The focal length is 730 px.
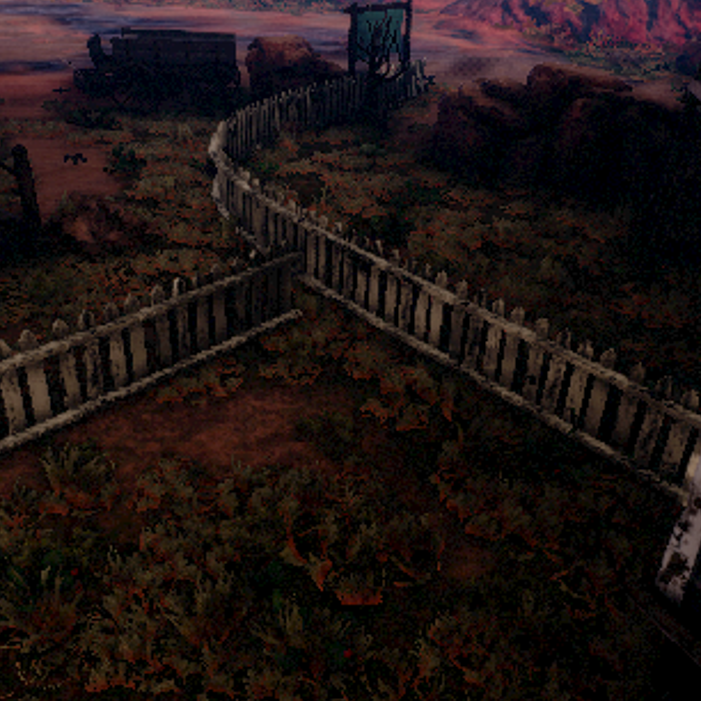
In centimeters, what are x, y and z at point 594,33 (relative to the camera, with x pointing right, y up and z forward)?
(1100, 1427, 3234)

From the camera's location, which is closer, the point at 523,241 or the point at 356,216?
the point at 523,241

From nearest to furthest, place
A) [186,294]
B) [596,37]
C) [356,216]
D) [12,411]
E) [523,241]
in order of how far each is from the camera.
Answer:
[12,411]
[186,294]
[523,241]
[356,216]
[596,37]

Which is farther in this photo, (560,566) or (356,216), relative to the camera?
(356,216)

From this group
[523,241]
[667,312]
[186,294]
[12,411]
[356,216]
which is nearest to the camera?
[12,411]

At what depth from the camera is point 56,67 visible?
849 inches

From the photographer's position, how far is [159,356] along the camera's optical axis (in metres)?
7.34

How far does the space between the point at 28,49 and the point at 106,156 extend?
13040 mm

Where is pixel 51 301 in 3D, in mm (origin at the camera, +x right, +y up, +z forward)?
(-3554, 598, 8885)

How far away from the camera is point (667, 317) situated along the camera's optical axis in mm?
9267

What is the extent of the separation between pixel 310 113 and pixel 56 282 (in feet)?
29.0

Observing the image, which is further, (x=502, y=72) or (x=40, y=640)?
(x=502, y=72)

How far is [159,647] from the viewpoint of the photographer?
479 centimetres

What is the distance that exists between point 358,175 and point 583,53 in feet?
63.7

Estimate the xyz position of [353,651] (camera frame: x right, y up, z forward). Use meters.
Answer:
(0.03, -1.92, 4.71)

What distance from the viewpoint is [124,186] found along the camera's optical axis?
12.6m

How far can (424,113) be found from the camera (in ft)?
60.4

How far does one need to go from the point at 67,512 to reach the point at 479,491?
3323 millimetres

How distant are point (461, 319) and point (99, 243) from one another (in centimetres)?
506

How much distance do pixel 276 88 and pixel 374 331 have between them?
32.8 feet

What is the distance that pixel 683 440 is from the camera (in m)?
5.97

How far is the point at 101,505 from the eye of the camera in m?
5.90

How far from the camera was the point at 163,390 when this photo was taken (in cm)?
719
